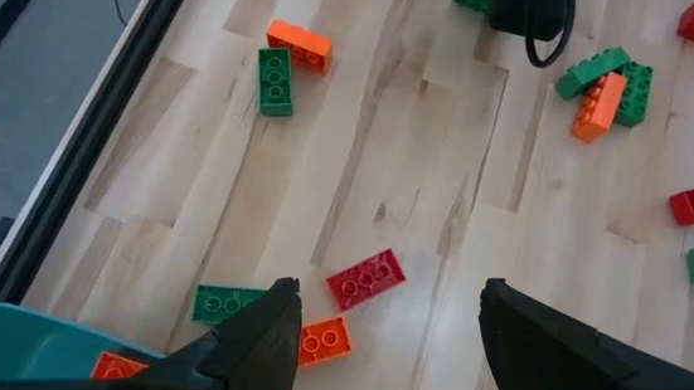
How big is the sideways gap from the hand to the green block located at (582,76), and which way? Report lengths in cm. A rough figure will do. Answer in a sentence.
The TCP must translate sideways to align with the green block located at (582,76), by 22cm to the right.
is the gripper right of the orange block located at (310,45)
yes
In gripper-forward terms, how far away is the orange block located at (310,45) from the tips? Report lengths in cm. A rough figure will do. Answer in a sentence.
Along the tool axis, the orange block located at (310,45) sits beyond the tool tip by 34cm.
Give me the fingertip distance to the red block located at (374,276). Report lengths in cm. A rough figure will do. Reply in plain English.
Straight-line range from the fingertips to the red block located at (374,276): 25cm.
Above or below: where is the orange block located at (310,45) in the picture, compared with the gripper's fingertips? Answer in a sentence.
The orange block located at (310,45) appears above the gripper's fingertips in the picture.
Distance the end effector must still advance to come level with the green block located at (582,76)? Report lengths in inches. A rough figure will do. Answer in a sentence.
The forward offset of the green block located at (582,76) from the gripper's fingertips along the approach axis is 13in.
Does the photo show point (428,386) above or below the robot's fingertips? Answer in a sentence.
Point (428,386) appears below the robot's fingertips in the photo.
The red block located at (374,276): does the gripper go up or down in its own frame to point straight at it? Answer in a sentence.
For pointing at the red block located at (374,276), the required vertical shift in the gripper's frame is down.
